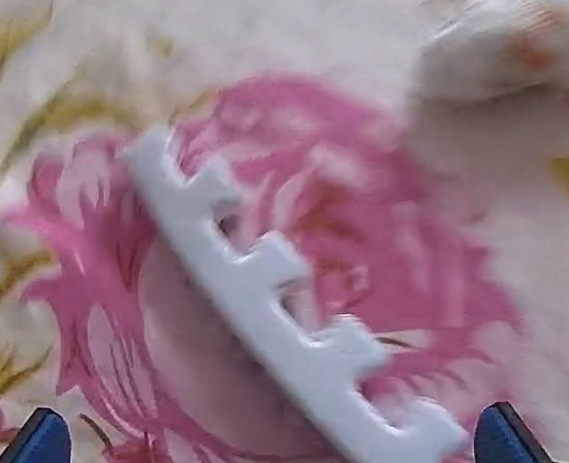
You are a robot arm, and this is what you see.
Q: Estimate the camera's range to the point at (447,79). Report lengths in inches. No need to be exact.
A: approx. 6 inches
Q: camera distance: the crumpled white wad near (535,49) less than the point at (343,60)?
A: yes
Q: The point at (159,11) or the white notched plastic strip near (300,346): which one is farther away from the camera?
A: the point at (159,11)
Q: Measure how much further back the point at (377,41) is relative to the point at (295,234). Report lengths in inches. No need to be exact.
A: approx. 1 inch
Q: Say the depth of the point at (517,114). Report lengths in inches. No need to be exact.
A: approx. 6 inches
Q: The point at (336,53) is how far from the camera, in inches? No need to be exact.
A: approx. 7 inches
